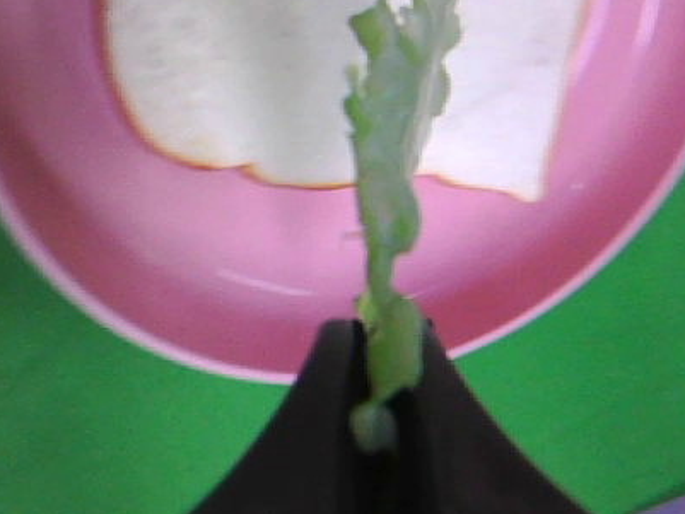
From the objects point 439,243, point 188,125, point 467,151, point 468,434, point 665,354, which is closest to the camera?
point 468,434

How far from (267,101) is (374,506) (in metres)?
0.130

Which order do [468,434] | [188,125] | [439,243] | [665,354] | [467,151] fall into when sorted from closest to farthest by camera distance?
[468,434] → [188,125] → [467,151] → [439,243] → [665,354]

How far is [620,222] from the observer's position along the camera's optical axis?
25.9 cm

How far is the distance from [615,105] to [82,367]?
18.0 centimetres

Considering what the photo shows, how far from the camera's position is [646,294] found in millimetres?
311

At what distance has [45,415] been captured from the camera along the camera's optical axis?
10.22 inches

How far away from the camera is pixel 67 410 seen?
0.261m

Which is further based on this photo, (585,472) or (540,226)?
(585,472)

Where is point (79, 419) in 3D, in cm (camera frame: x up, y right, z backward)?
(-4.8, -7.8, -26.3)

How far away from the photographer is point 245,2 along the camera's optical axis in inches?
7.91

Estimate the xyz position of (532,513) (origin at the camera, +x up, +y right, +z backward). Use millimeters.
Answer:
(-21, 16, -74)

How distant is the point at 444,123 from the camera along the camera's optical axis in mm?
228

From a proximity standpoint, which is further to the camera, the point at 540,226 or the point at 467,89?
the point at 540,226

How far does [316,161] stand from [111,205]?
55mm

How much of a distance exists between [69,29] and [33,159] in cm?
3.3

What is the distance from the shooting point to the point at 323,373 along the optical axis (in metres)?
0.101

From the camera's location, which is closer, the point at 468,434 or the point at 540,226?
the point at 468,434

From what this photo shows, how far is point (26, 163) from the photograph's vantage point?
0.206 meters

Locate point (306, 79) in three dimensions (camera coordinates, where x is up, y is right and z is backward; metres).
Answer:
(0.045, -0.009, -0.212)

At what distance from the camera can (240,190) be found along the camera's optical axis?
9.46 inches

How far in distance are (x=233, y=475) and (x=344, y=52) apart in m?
0.148

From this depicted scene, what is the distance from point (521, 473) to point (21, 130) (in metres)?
0.163
